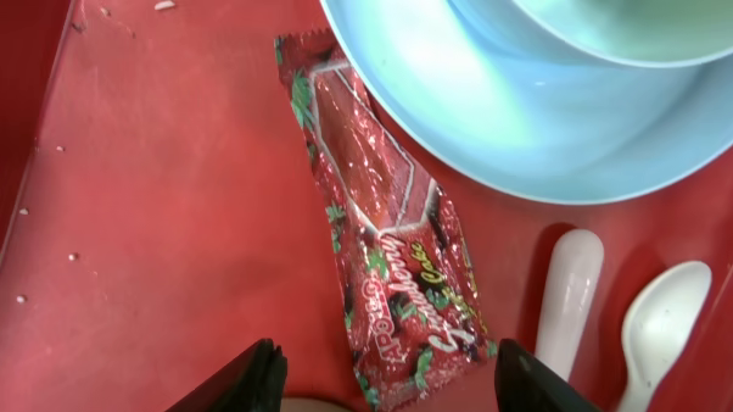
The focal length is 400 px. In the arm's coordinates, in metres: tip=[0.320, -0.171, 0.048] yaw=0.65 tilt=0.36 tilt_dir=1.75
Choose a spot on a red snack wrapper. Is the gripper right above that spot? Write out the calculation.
Red snack wrapper: pixel (390, 262)
Going straight down, the gripper lands at: (363, 295)
Error right in the picture ≈ 0.009 m
Error up in the picture ≈ 0.012 m
Picture right, in the arm's axes = (cos(yaw), sin(yaw)) = (cos(0.65), sin(0.65)) = (0.796, 0.605)
Picture up, in the arm's axes = (-sin(yaw), cos(yaw)) = (-0.605, 0.796)
Move = error right * picture right + error up * picture up = 0.009 * (0.796, 0.605) + 0.012 * (-0.605, 0.796) = (0.000, 0.015) m
Target = tip + move = (0.320, -0.171) + (0.000, 0.015) = (0.320, -0.156) m
Distance to move = sqrt(0.000^2 + 0.015^2) = 0.015 m
Lined up (within 0.02 m)? 0.015 < 0.02, so yes
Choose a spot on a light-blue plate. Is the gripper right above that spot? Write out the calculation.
Light-blue plate: pixel (512, 116)
Going straight down, the gripper lands at: (363, 295)
Error right in the picture ≈ 0.055 m
Error up in the picture ≈ 0.065 m
Picture right, in the arm's axes = (cos(yaw), sin(yaw)) = (cos(0.65), sin(0.65)) = (0.796, 0.605)
Picture up, in the arm's axes = (-sin(yaw), cos(yaw)) = (-0.605, 0.796)
Move = error right * picture right + error up * picture up = 0.055 * (0.796, 0.605) + 0.065 * (-0.605, 0.796) = (0.004, 0.085) m
Target = tip + move = (0.320, -0.171) + (0.004, 0.085) = (0.324, -0.086) m
Distance to move = sqrt(0.004^2 + 0.085^2) = 0.085 m
Lined up (within 0.02 m)? 0.085 >= 0.02, so no
